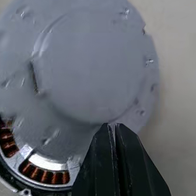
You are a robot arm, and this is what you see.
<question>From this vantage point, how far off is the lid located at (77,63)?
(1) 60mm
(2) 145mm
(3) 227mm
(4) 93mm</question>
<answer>(4) 93mm</answer>
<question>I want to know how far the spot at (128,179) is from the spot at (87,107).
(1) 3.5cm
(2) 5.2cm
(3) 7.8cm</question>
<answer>(1) 3.5cm</answer>
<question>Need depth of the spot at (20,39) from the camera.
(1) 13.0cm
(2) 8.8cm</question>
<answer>(2) 8.8cm</answer>
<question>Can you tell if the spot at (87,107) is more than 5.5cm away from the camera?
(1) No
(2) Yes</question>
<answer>(2) Yes</answer>
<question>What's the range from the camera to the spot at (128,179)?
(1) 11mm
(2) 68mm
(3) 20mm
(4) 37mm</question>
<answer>(2) 68mm</answer>
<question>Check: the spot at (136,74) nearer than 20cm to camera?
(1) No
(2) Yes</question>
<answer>(2) Yes</answer>
